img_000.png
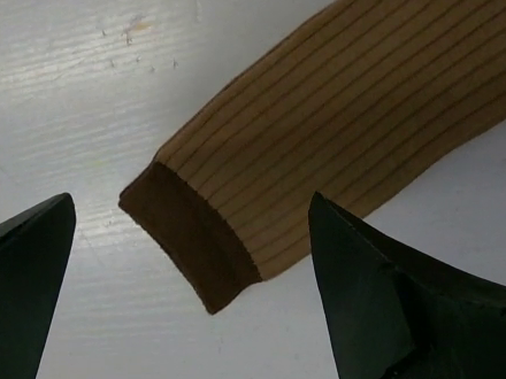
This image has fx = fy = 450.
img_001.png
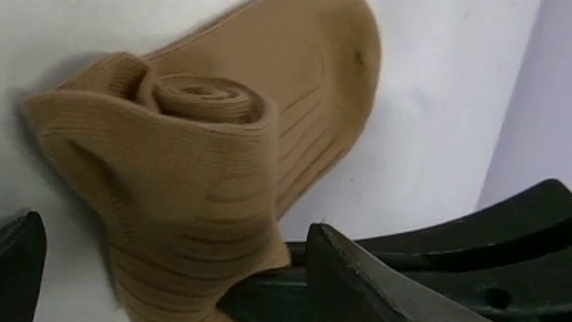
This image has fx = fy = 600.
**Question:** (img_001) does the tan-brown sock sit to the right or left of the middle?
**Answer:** left

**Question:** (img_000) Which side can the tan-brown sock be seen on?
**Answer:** right

